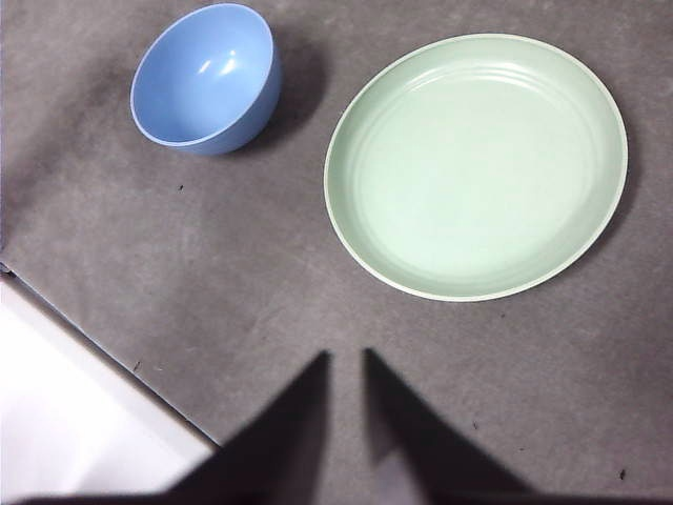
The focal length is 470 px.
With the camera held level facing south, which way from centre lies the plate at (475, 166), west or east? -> west
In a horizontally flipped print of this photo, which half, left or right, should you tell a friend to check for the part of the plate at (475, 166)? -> left
